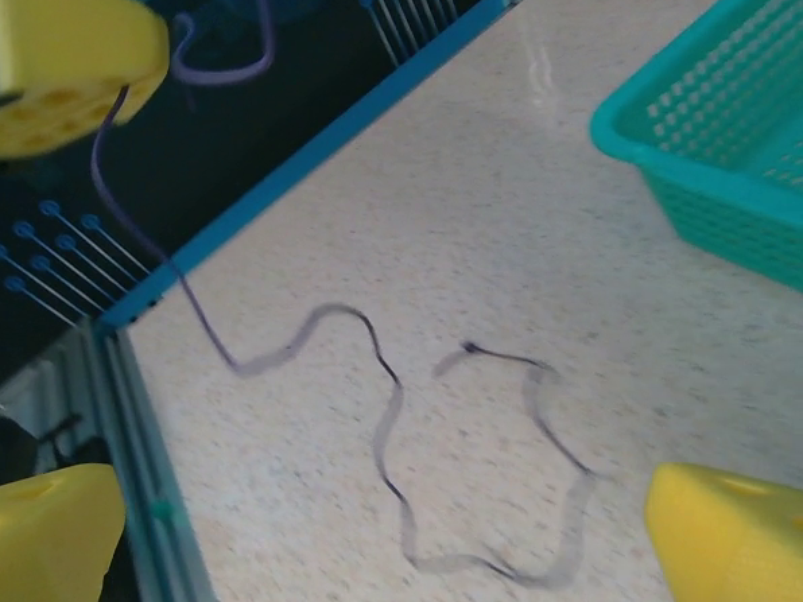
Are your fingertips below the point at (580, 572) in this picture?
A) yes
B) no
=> B) no
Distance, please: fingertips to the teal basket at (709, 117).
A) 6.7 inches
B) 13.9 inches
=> B) 13.9 inches
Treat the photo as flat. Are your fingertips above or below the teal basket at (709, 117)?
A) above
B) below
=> B) below
